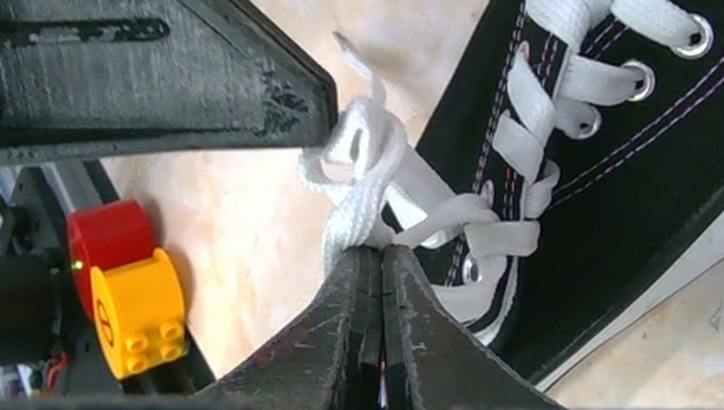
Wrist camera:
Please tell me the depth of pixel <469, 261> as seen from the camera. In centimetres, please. About 16 centimetres.
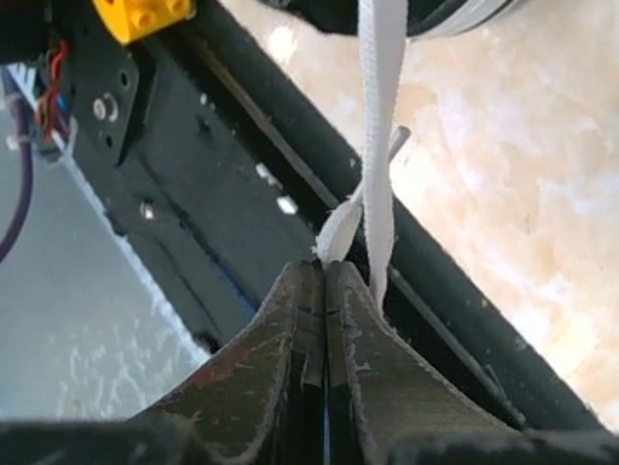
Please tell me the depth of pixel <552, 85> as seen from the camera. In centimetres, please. About 20 centimetres.
